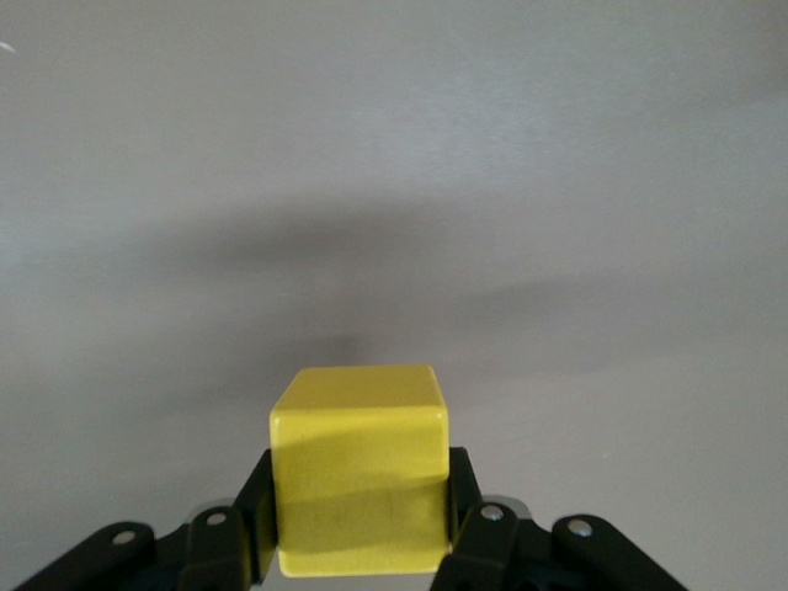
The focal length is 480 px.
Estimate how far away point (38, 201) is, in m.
0.247
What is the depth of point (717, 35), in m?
0.230
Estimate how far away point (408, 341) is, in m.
0.266
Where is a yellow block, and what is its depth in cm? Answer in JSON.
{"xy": [360, 434], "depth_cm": 13.6}
